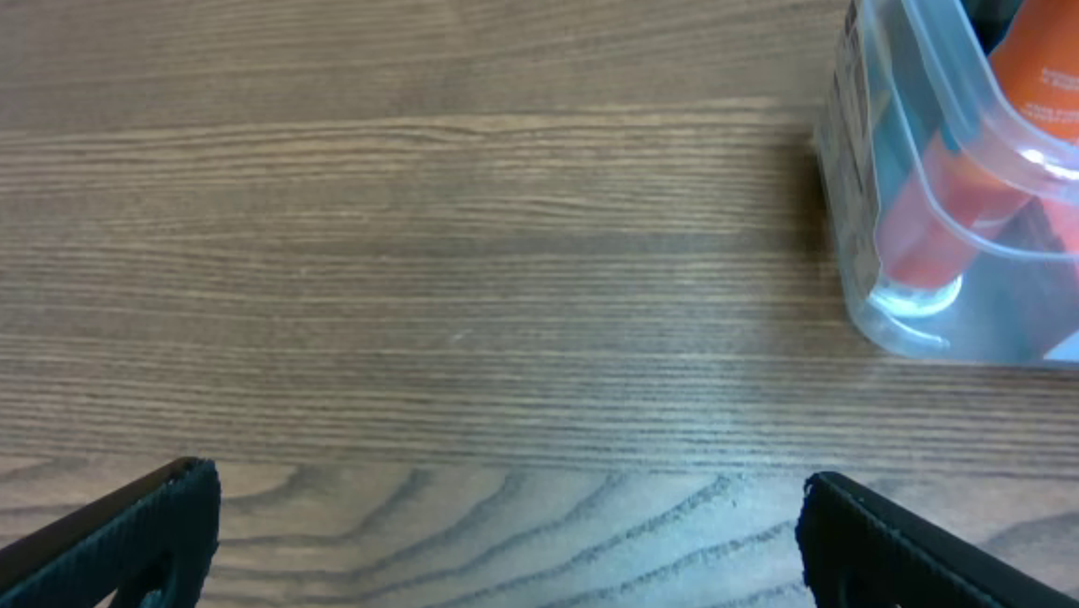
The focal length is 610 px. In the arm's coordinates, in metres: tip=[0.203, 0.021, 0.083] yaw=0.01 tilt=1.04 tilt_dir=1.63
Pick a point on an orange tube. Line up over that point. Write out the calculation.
Orange tube: at (1048, 60)
Spot straight below the gripper: (532, 574)
Gap right in the picture: about 0.115 m
Gap up in the picture: about 0.084 m
Picture right, in the arm's axes = (cos(yaw), sin(yaw)) = (cos(0.01), sin(0.01)) = (1.000, 0.010)
Picture up, in the arm's axes = (-sin(yaw), cos(yaw)) = (-0.010, 1.000)
Move = gap right * picture right + gap up * picture up = 0.115 * (1.000, 0.010) + 0.084 * (-0.010, 1.000) = (0.114, 0.085) m
Target = tip + move = (0.203, 0.021) + (0.114, 0.085) = (0.317, 0.106) m
Length of the move = sqrt(0.114^2 + 0.085^2) = 0.142 m
Lined up already (within 0.02 m)? 0.142 >= 0.02, so no
